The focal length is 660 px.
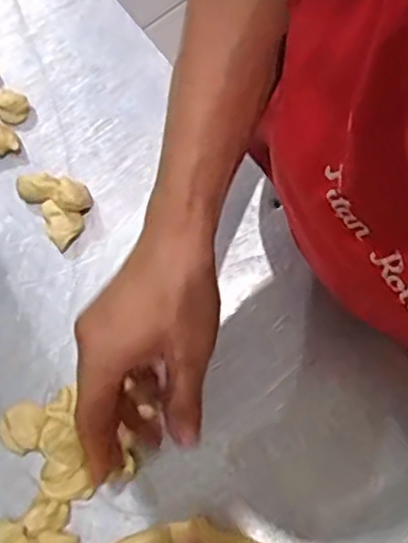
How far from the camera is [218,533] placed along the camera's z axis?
53.7 centimetres

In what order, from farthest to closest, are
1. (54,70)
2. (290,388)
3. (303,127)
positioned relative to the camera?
(54,70) > (290,388) > (303,127)

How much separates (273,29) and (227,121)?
67mm

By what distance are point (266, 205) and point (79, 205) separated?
167 millimetres

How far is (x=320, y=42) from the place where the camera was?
1.081 feet

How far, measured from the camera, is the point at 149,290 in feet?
1.318

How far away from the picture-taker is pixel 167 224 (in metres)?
0.407

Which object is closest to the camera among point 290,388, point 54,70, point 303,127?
point 303,127

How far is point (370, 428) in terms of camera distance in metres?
0.563

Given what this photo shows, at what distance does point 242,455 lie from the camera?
0.556 meters

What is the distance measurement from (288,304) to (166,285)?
207 millimetres

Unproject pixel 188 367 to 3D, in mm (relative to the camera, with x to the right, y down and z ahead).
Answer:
(-9, 57, 401)

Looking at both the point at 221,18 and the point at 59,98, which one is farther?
the point at 59,98

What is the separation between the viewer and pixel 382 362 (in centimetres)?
57.3

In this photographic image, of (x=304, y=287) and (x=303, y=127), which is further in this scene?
(x=304, y=287)

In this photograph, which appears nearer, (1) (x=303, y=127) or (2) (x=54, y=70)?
(1) (x=303, y=127)

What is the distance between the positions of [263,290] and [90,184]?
0.184 metres

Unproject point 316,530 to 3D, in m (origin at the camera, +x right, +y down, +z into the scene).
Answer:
(0.091, 0.209, 0.542)

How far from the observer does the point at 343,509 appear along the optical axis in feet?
1.794

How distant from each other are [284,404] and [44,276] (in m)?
0.236

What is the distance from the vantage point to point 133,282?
410 millimetres

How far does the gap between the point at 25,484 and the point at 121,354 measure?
0.710 feet

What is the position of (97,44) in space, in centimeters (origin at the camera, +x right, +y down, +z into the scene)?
(-10.2, -21.9, 63.1)
